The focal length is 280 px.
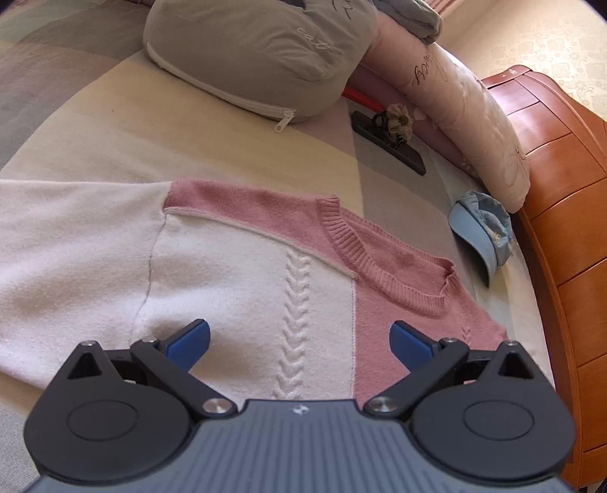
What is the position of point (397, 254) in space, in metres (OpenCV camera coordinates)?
(0.106, -0.002, 0.299)

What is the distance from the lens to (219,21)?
0.24 m

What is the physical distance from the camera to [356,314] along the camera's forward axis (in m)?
0.24

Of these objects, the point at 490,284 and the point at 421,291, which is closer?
the point at 421,291

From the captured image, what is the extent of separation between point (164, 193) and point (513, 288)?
0.69 meters

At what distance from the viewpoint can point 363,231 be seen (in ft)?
0.94

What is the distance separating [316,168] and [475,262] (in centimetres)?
33.9

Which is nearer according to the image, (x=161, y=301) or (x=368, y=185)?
(x=161, y=301)

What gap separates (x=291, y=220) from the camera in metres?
0.25

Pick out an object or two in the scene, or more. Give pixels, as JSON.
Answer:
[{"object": "wooden headboard", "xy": [561, 212]}]

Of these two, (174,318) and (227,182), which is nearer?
(174,318)

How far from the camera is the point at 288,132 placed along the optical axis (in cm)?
32.6

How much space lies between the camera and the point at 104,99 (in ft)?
0.66

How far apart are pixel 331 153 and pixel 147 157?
22.6 cm

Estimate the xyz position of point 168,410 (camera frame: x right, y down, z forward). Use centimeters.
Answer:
(-3.2, 3.7, 5.5)

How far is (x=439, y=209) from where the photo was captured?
447 millimetres

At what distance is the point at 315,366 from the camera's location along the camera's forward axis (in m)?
0.19

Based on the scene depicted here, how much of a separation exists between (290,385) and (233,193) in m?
0.15
